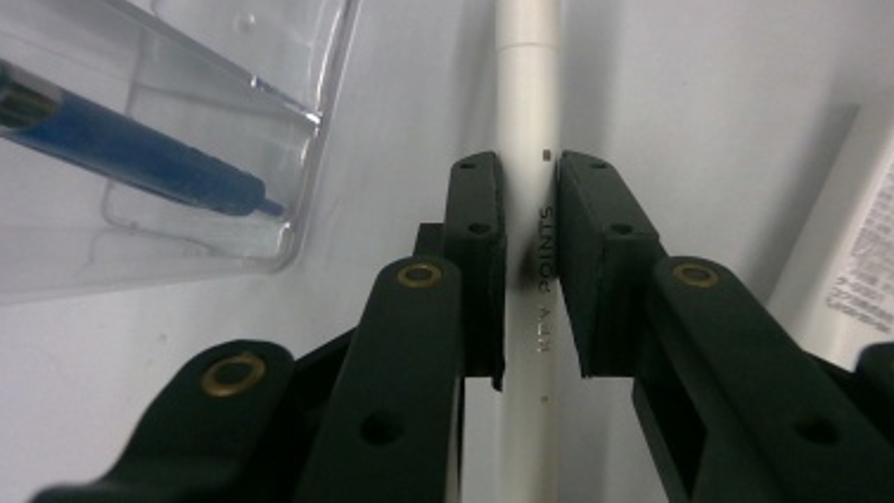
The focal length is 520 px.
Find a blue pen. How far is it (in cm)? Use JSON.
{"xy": [43, 117], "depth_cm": 8.6}
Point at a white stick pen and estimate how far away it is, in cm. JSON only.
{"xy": [529, 395], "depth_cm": 10.8}
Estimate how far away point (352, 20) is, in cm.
13.9
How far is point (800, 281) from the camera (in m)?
0.11
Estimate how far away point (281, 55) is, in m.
0.14
